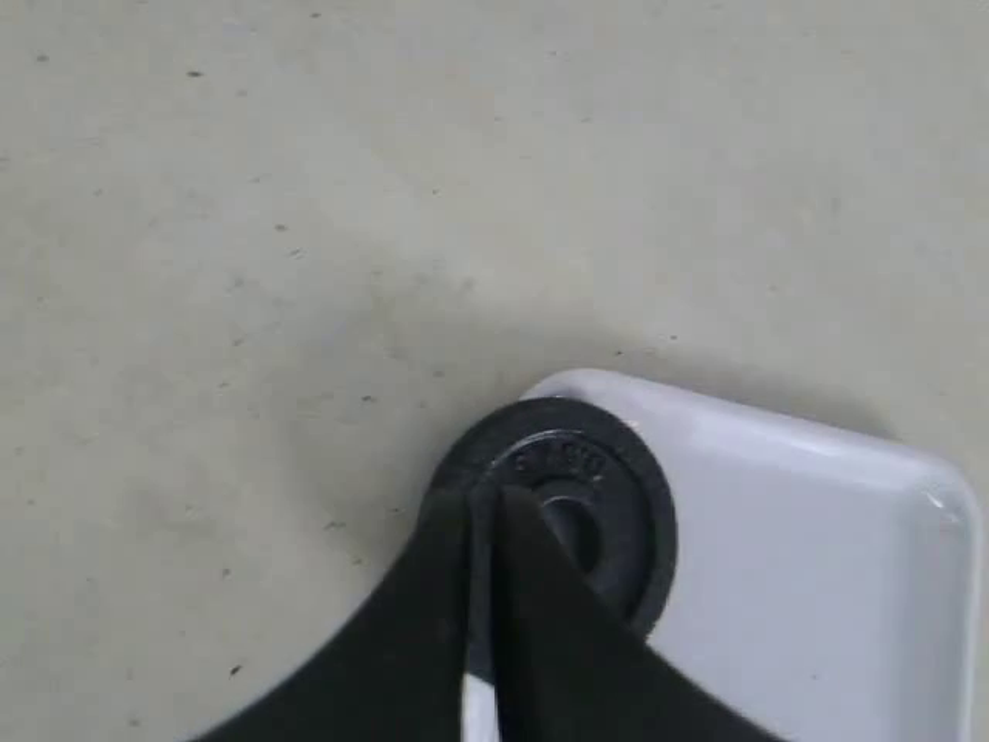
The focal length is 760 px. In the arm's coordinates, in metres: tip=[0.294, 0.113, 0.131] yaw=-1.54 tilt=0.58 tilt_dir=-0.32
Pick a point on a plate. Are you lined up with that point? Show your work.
Plate: at (618, 481)
Spot straight below the gripper: (385, 507)
Error right in the picture ~ 0.074 m
Error up in the picture ~ 0.010 m
Picture right, in the arm's axes = (cos(yaw), sin(yaw)) = (cos(-1.54), sin(-1.54)) = (0.031, -1.000)
Picture up, in the arm's axes = (-sin(yaw), cos(yaw)) = (1.000, 0.031)
Move = error right * picture right + error up * picture up = 0.074 * (0.031, -1.000) + 0.010 * (1.000, 0.031) = (0.012, -0.074) m
New position = tip + move = (0.294, 0.113) + (0.012, -0.074) = (0.306, 0.039) m
Distance to move = sqrt(0.012**2 + (-0.074)**2) = 0.075 m
Lined up (within 0.02 m)? 0.075 >= 0.02, so no
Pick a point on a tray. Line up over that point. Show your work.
Tray: at (804, 574)
Spot straight below the gripper: (385, 507)
Error right in the picture ~ 0.158 m
Error up in the picture ~ -0.022 m
Picture right, in the arm's axes = (cos(yaw), sin(yaw)) = (cos(-1.54), sin(-1.54)) = (0.031, -1.000)
Picture up, in the arm's axes = (-sin(yaw), cos(yaw)) = (1.000, 0.031)
Move = error right * picture right + error up * picture up = 0.158 * (0.031, -1.000) + (-0.022) * (1.000, 0.031) = (-0.017, -0.159) m
New position = tip + move = (0.294, 0.113) + (-0.017, -0.159) = (0.277, -0.046) m
Distance to move = sqrt((-0.017)**2 + (-0.159)**2) = 0.160 m
Lined up to begin with (within 0.02 m)? 0.160 >= 0.02, so no
